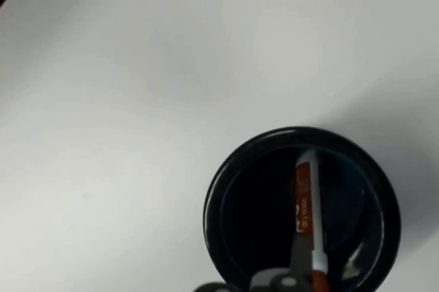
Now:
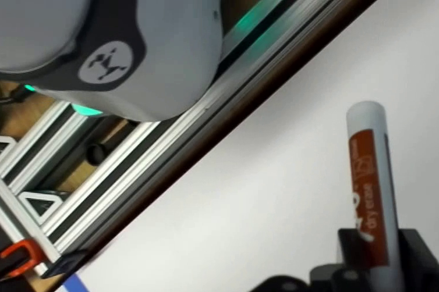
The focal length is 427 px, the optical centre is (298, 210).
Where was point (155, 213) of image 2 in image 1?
out of view
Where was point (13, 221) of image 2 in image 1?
out of view
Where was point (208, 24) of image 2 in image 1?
out of view
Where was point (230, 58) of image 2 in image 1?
out of view
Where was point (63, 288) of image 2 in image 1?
out of view
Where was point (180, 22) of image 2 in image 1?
out of view
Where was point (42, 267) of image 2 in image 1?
out of view
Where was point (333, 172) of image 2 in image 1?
[95, 112]
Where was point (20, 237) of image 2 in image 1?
out of view
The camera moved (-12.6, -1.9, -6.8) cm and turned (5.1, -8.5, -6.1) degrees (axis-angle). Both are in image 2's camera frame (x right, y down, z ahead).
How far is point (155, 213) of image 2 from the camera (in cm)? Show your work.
In image 1: out of view, so can't triangulate
Estimated depth ≈ 44.7 cm
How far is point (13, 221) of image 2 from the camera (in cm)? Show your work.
In image 1: out of view, so can't triangulate
Estimated depth ≈ 43.1 cm
